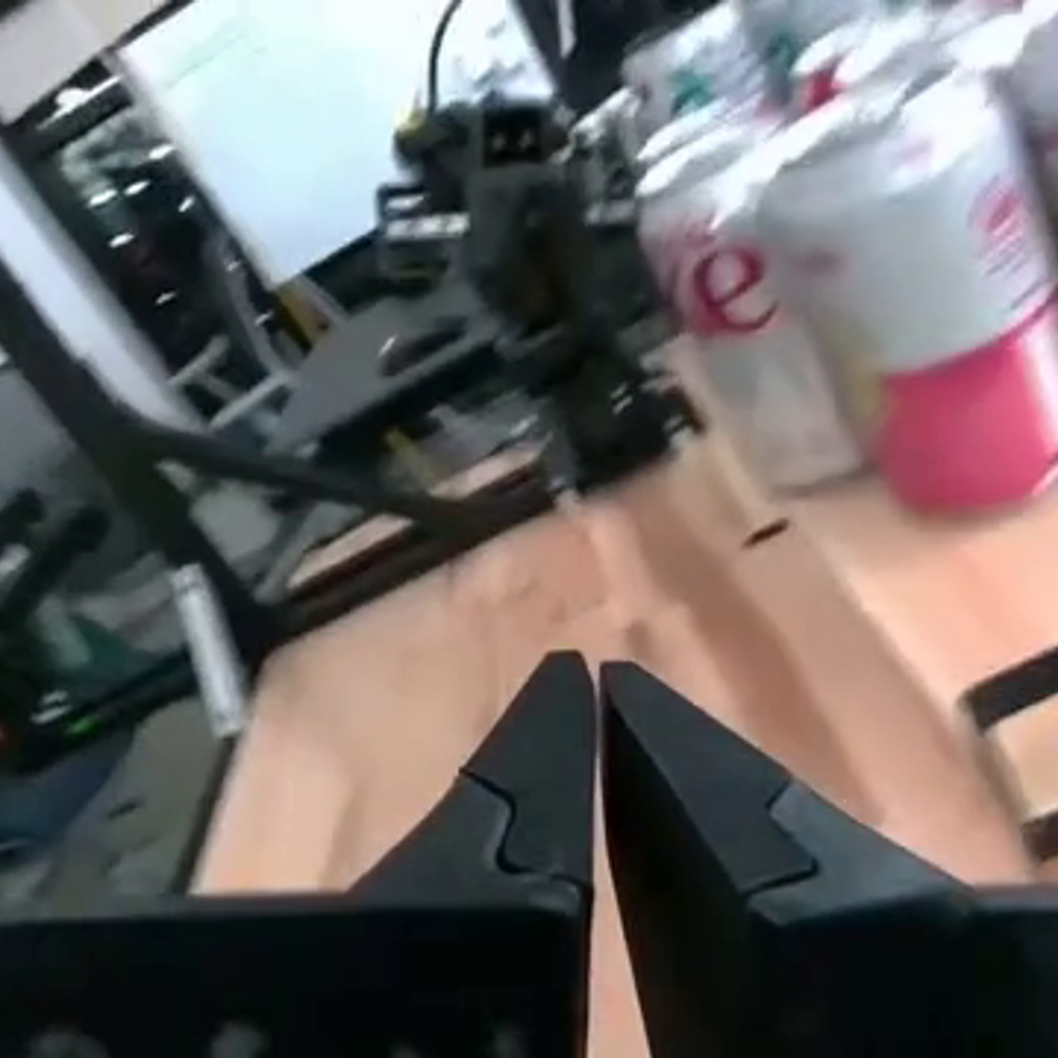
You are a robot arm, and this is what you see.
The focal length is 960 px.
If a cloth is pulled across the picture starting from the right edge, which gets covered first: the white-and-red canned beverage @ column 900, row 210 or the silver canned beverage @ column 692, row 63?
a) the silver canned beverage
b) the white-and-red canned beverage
b) the white-and-red canned beverage
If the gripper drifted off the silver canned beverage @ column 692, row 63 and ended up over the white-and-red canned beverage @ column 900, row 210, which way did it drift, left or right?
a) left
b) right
b) right
